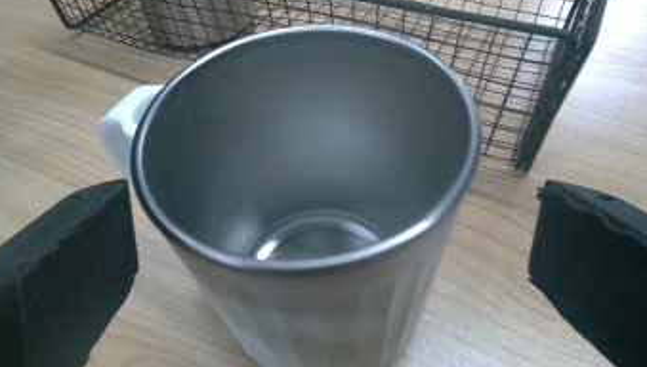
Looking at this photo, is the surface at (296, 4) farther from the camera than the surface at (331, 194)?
yes
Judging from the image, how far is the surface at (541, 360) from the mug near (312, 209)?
Estimated: 0.105 m.
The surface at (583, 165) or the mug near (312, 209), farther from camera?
That's the surface at (583, 165).
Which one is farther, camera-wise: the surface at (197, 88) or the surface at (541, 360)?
The surface at (541, 360) sits farther back.
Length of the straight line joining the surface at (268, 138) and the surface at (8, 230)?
0.165 m or so.
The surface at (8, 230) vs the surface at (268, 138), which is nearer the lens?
The surface at (268, 138) is closer to the camera.
